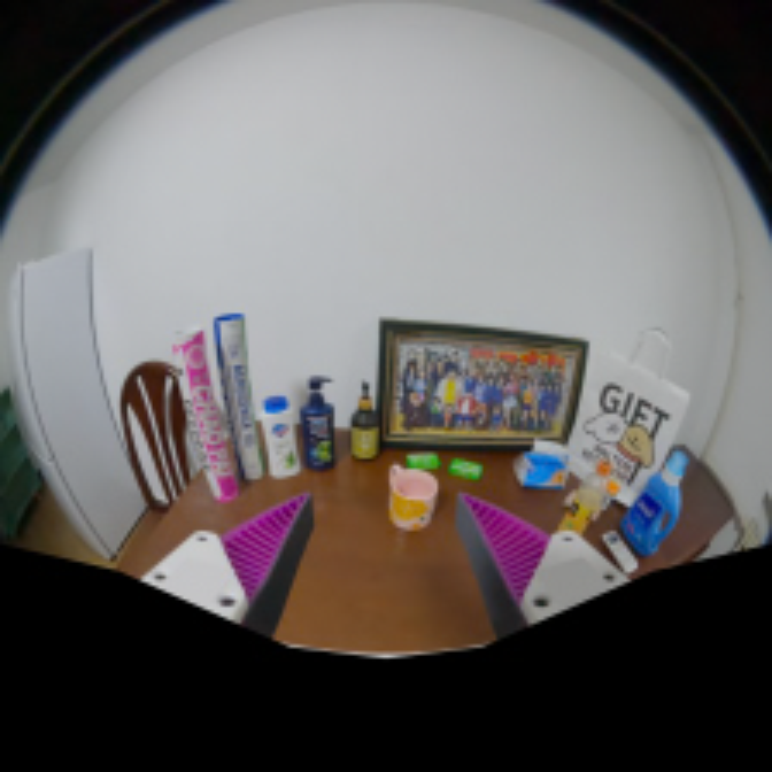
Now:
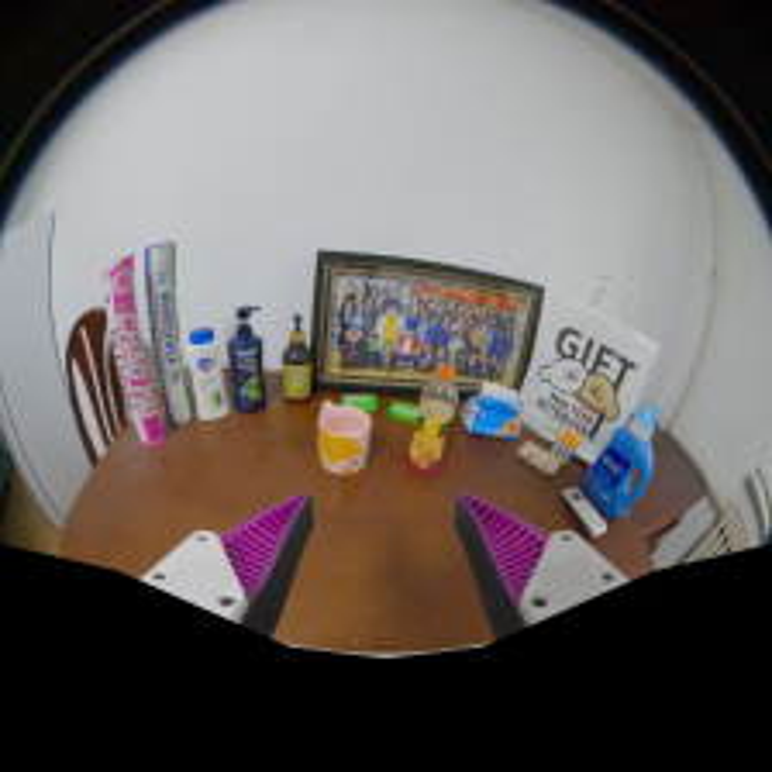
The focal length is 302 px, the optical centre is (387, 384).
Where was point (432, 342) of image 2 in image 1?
[488, 402]
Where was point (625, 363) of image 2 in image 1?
[660, 414]
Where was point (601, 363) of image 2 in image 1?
[639, 415]
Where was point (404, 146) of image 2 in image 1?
[453, 209]
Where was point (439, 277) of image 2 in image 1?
[493, 341]
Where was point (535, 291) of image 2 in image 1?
[581, 346]
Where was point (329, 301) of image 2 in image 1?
[393, 367]
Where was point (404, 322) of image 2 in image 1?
[463, 384]
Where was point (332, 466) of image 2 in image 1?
[401, 523]
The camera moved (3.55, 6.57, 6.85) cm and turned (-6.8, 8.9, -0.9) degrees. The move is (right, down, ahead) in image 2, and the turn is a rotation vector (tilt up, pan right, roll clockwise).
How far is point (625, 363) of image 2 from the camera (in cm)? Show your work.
In image 1: (660, 414)
Lens distortion: too large to triangulate
Depth by eye: about 51.6 cm
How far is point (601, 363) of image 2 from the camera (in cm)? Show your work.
In image 1: (639, 415)
Lens distortion: too large to triangulate
Depth by eye: about 56.9 cm
